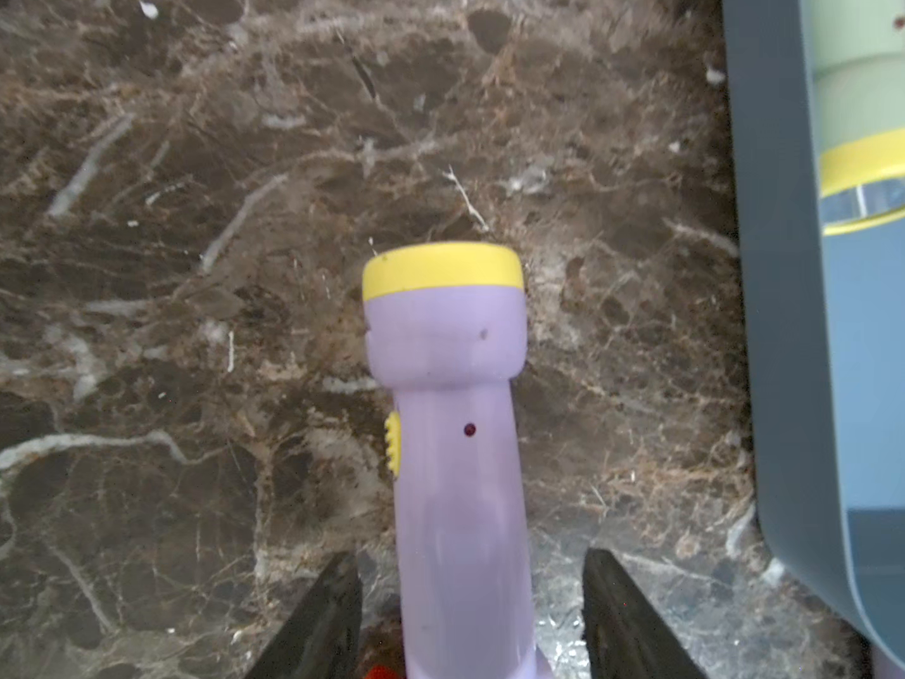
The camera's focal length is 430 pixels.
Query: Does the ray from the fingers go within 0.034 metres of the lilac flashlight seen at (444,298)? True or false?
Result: False.
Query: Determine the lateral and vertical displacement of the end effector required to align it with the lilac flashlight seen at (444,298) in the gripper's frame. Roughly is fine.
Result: 1 centimetre left, 5 centimetres up.
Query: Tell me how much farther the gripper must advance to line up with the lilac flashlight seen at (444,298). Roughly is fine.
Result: Roughly 3 centimetres.
